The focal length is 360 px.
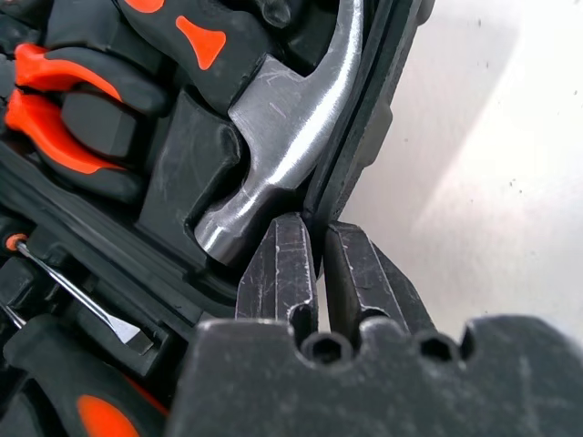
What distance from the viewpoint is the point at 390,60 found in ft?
0.273

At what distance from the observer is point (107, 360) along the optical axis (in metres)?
0.132

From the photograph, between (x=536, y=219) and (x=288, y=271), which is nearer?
(x=288, y=271)

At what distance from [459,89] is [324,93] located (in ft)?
0.284

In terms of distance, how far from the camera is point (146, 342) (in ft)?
0.382

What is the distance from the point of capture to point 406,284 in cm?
6.5

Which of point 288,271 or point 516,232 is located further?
point 516,232

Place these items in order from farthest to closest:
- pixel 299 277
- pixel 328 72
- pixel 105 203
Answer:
pixel 105 203 > pixel 328 72 > pixel 299 277

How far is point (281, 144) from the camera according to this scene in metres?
0.092

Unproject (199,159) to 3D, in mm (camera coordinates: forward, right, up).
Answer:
(101, -24, 16)

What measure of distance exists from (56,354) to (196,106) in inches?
4.31

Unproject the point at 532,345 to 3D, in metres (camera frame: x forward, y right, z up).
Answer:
(0.037, 0.026, -0.014)

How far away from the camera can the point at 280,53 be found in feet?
0.310

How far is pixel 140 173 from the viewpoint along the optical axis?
11.9 centimetres

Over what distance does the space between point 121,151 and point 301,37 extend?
77mm

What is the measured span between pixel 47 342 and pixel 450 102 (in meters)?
0.186

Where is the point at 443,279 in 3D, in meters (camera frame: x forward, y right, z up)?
(0.142, 0.062, -0.025)

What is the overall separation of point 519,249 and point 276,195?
100 millimetres

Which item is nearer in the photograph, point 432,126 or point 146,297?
point 146,297

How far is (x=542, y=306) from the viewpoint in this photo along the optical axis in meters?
0.129

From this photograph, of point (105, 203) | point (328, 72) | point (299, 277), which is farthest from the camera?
point (105, 203)

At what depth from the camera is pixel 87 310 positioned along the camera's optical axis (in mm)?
114
